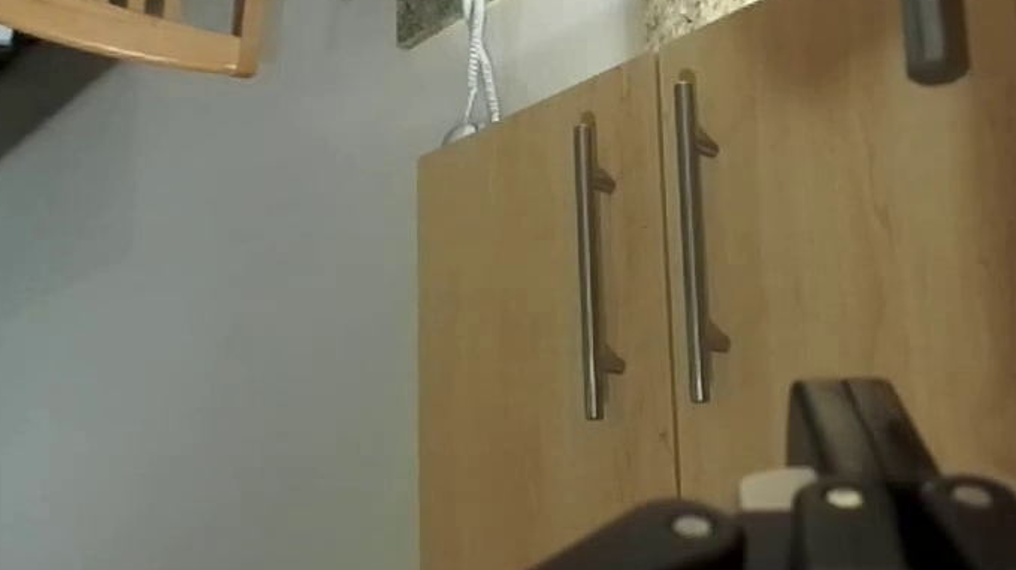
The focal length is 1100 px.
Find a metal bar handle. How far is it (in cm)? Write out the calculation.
Pixel: (604, 364)
Edge pixels: (592, 115), (605, 410)
Span in pixels = √((605 - 592)² + (410 - 115)²) = 295 px
Physical span ≈ 21.4 cm
Distance = focal length · physical span / span in pixels = 1100 · 21.4 / 295 = 79.8 cm
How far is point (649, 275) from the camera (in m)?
0.73
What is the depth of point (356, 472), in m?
1.56
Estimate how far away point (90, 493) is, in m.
2.19
